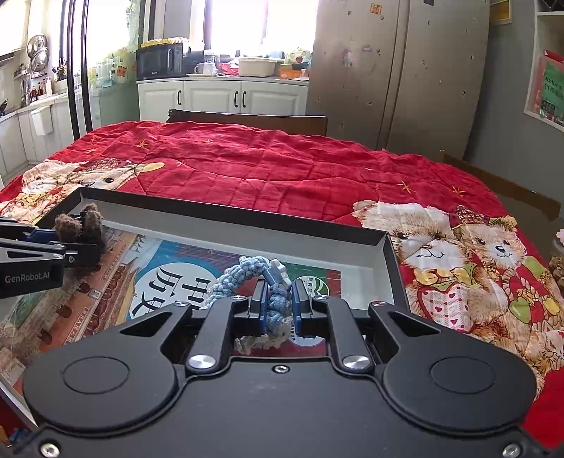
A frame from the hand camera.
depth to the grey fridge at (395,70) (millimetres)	1016
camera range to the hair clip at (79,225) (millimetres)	164
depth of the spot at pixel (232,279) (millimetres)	144
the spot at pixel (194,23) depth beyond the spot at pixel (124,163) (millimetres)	1256
